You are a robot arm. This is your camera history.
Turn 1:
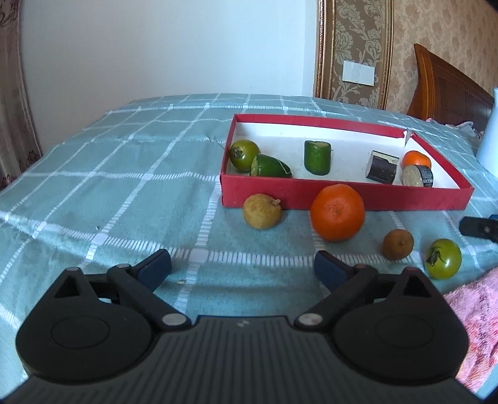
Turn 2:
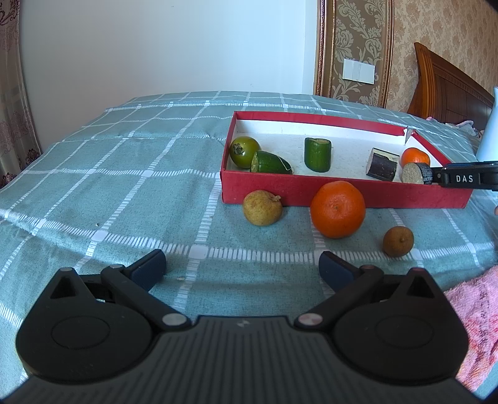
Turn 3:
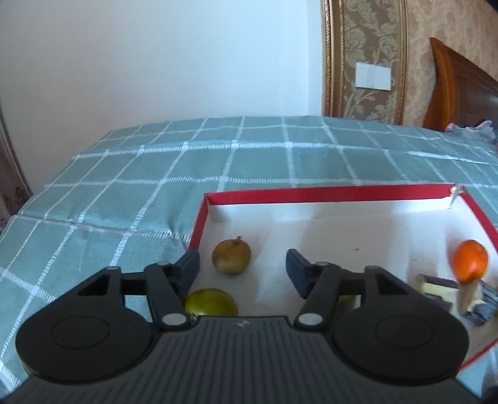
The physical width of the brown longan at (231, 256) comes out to 3.1 cm.
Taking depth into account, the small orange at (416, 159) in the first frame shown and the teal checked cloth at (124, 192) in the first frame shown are 35.7 cm apart.
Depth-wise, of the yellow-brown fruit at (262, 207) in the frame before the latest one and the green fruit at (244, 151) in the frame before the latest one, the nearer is the yellow-brown fruit.
